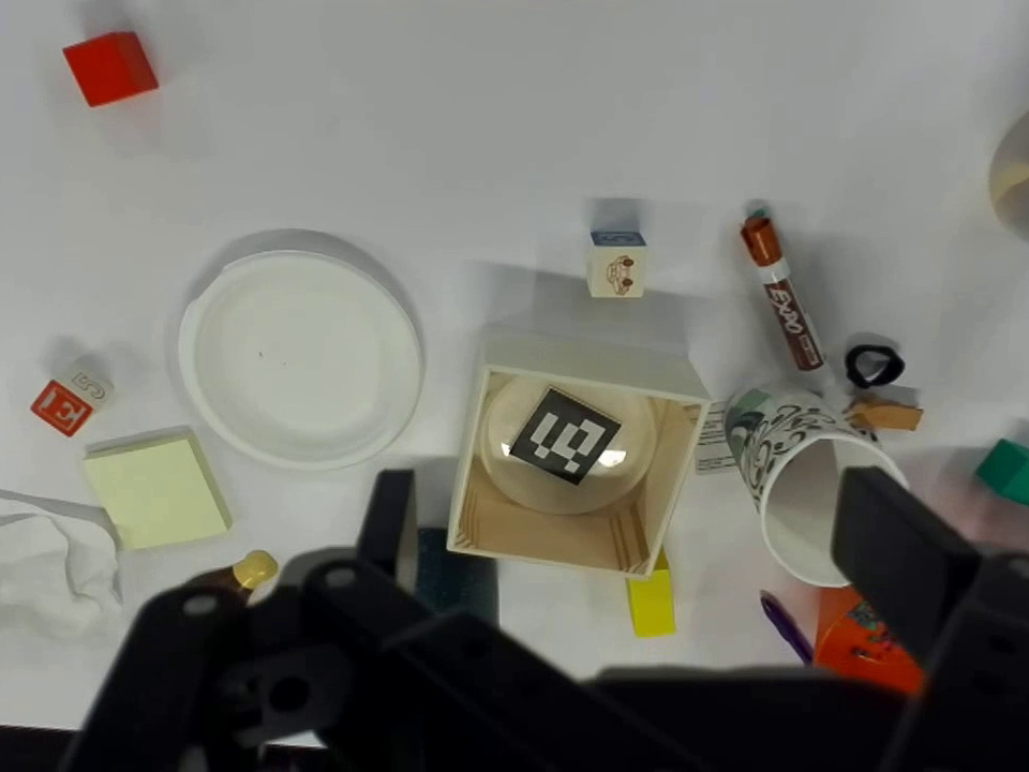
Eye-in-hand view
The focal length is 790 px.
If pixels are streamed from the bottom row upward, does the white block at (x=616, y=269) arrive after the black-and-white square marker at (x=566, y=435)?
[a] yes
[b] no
[a]
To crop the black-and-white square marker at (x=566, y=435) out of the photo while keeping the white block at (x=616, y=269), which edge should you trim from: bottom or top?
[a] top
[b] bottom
[b]
